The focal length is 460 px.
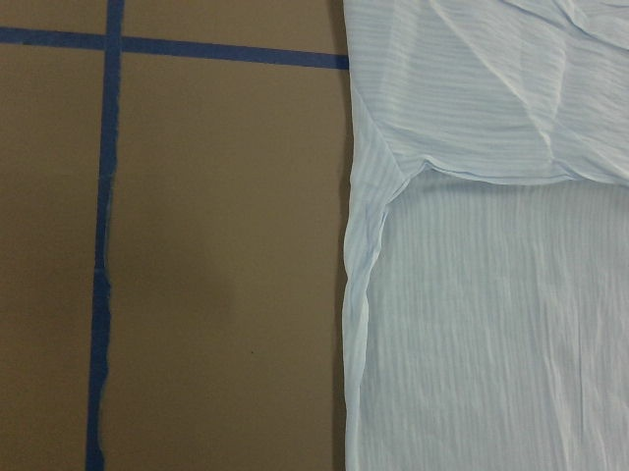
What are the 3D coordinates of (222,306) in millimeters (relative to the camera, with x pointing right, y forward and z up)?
(-53, 265, -40)

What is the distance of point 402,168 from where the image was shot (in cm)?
28.8

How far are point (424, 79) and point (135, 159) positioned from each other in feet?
0.620

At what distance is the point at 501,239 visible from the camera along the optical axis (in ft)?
0.989

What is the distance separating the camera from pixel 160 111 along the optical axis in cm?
27.0

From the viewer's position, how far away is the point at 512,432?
28.7cm

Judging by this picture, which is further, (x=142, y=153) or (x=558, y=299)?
(x=558, y=299)

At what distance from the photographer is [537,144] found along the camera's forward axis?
30.7cm

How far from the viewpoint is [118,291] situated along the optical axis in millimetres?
255

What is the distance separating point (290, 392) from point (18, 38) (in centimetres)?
25.7

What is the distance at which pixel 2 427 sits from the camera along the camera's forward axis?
23.7cm

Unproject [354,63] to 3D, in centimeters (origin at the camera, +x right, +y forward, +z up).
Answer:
(2.5, 29.5, 11.3)

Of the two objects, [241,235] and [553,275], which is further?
[553,275]

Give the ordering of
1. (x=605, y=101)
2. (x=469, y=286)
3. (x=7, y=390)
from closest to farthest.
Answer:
(x=7, y=390), (x=469, y=286), (x=605, y=101)

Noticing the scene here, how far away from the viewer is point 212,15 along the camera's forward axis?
0.927ft

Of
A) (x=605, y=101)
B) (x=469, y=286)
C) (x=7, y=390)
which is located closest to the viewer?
(x=7, y=390)

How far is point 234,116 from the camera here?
0.278 metres

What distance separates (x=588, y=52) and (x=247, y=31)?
24.4 centimetres

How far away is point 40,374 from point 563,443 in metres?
0.316

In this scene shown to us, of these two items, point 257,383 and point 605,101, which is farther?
point 605,101

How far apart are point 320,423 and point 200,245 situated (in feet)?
0.412

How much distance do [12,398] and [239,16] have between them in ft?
0.835

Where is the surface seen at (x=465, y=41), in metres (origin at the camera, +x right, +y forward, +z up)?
(0.102, 0.310, 0.134)
